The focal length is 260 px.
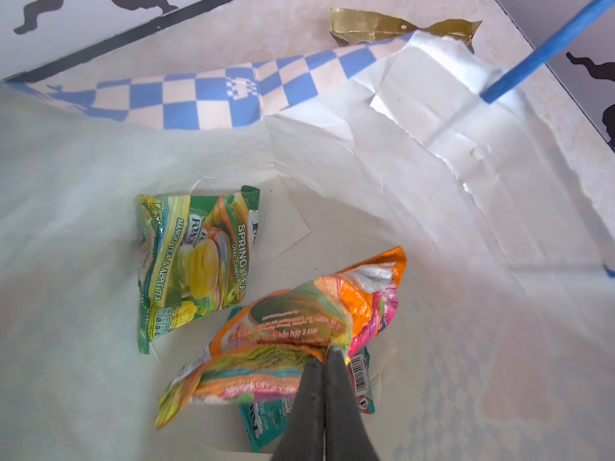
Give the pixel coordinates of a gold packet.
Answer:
(399,26)

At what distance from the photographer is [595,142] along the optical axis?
0.401 m

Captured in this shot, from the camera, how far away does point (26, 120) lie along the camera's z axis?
92 mm

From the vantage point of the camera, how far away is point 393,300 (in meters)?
0.132

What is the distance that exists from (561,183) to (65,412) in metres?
0.274

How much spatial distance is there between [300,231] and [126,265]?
182 millimetres

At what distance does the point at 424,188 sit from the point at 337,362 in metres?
0.114

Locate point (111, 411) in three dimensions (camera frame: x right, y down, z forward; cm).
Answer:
(-13.4, 11.6, 19.0)

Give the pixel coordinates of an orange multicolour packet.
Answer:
[292,323]

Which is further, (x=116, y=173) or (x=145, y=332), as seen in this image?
(x=145, y=332)

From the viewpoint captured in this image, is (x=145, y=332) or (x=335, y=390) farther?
(x=145, y=332)

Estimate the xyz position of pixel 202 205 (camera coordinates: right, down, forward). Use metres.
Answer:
(-0.097, -0.022, 0.246)

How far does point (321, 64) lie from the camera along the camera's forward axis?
0.101 metres

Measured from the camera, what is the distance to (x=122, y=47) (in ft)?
1.218

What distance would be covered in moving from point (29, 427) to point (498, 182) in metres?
0.255

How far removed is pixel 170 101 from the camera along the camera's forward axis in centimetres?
9.8

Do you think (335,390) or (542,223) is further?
(542,223)

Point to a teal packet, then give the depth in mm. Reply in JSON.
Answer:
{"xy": [264, 419], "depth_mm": 279}

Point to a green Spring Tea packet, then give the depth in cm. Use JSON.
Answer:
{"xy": [192, 263], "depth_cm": 23.8}

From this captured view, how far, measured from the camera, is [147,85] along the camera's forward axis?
0.101 metres

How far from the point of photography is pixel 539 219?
106mm
